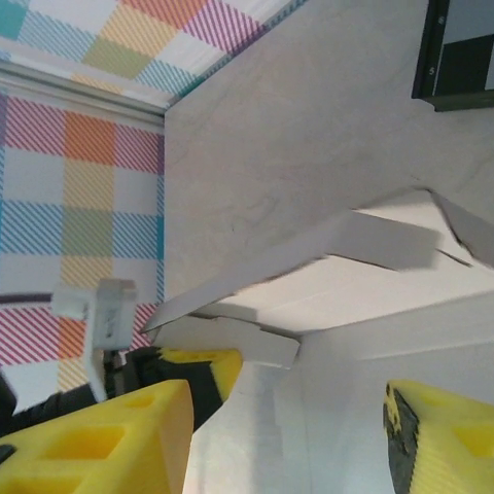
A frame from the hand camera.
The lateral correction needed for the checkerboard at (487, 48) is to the right.
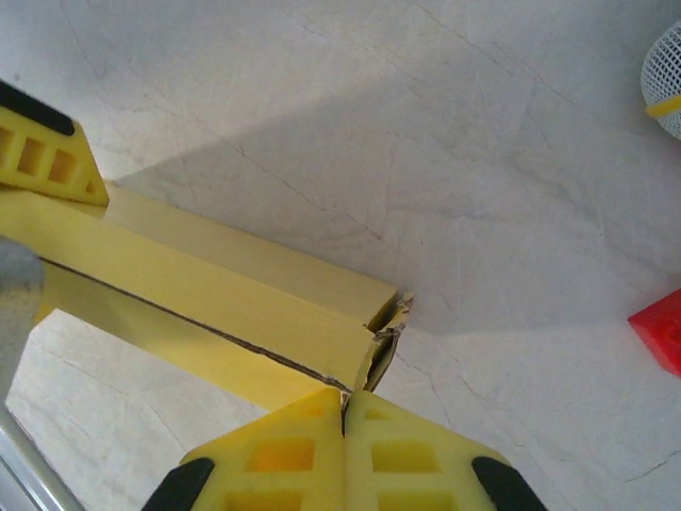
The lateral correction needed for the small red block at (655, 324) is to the right.
